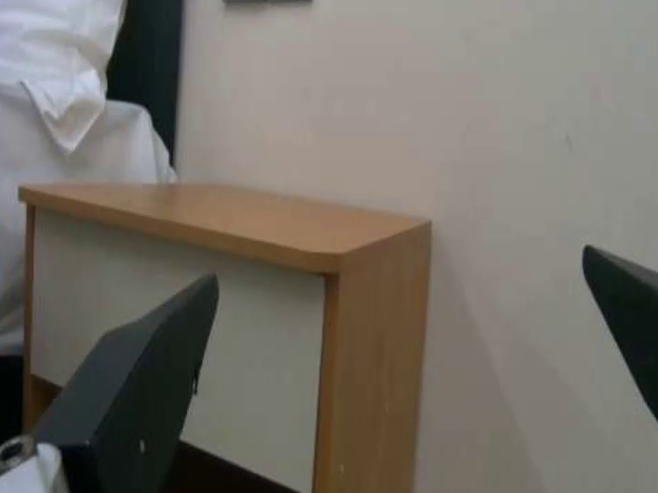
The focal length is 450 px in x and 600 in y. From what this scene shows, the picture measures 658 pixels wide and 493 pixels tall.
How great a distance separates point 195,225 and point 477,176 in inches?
15.63

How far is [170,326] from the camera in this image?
0.335 feet

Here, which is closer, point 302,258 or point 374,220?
point 302,258

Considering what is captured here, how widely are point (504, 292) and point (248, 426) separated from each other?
383 millimetres

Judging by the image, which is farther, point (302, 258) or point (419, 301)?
point (419, 301)

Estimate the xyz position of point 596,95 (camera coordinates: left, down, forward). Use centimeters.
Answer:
(-34.4, -14.6, 54.9)

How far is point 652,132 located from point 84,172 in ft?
2.489

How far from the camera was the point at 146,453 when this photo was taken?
3.61 inches

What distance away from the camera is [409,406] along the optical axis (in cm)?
62.2

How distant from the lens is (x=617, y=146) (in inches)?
21.35

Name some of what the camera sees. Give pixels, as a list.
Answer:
- table (292, 233)

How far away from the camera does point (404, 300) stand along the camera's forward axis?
1.794 ft

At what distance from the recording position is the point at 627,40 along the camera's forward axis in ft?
1.734

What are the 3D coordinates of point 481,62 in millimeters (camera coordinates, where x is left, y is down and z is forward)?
(-213, -192, 609)

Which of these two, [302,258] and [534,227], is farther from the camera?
[534,227]

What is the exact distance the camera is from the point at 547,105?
0.575 m

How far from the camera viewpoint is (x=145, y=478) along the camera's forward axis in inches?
3.60

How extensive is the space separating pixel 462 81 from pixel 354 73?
16.6 cm
